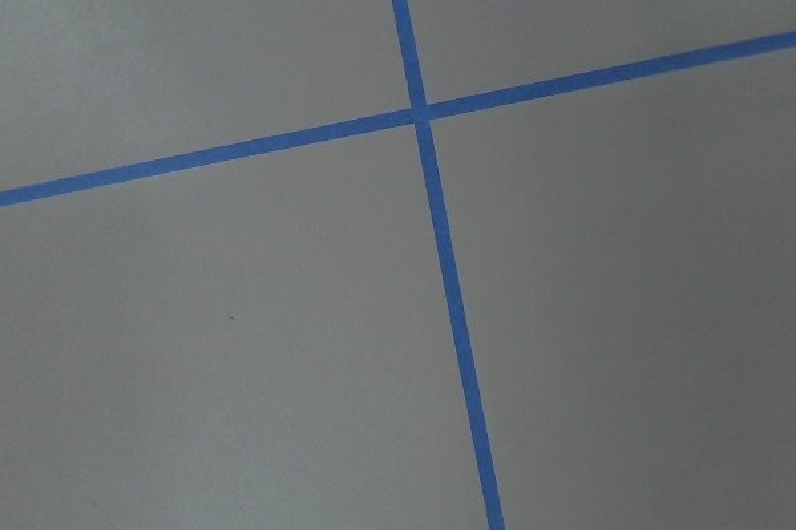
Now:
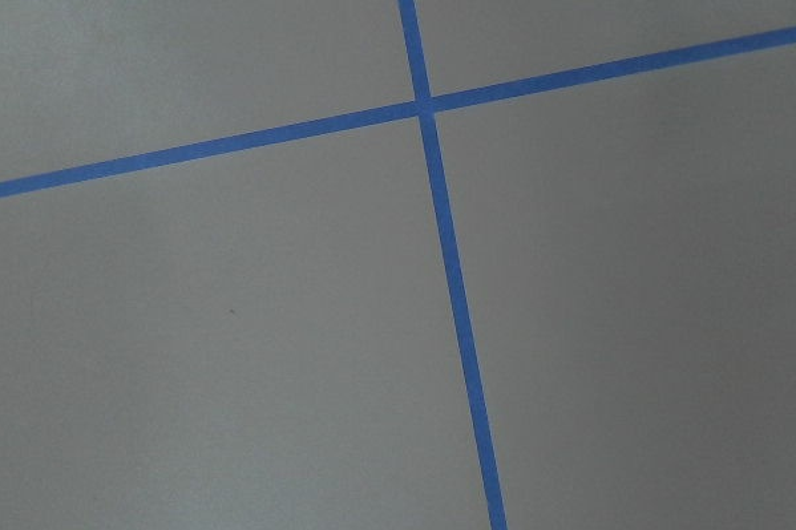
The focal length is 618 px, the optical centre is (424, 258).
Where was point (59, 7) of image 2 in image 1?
[58, 18]
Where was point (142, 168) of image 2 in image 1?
[141, 176]
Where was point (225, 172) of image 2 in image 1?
[223, 180]
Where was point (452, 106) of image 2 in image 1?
[447, 114]
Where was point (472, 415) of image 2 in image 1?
[469, 419]
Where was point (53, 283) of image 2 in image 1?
[54, 291]
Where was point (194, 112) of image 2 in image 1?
[193, 121]
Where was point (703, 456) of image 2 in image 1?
[699, 459]
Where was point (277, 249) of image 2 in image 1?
[275, 256]
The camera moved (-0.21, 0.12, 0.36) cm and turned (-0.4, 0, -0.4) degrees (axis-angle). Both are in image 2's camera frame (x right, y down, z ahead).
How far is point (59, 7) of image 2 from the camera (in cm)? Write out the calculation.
Same point in image 1: (58, 18)
Lens distortion: small
Without the rotation = (58, 18) rotated by (0.4, 0, 0.4) degrees = (59, 10)
Parallax in y = 10 - 7 = 3 px, too small to triangulate
Depth ≈ 40.4 cm
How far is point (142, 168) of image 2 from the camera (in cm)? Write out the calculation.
Same point in image 1: (141, 176)
Lens distortion: small
Without the rotation = (141, 176) rotated by (0.4, 0, 0.4) degrees = (141, 170)
Parallax in y = 170 - 168 = 2 px, too small to triangulate
Depth ≈ 40.3 cm
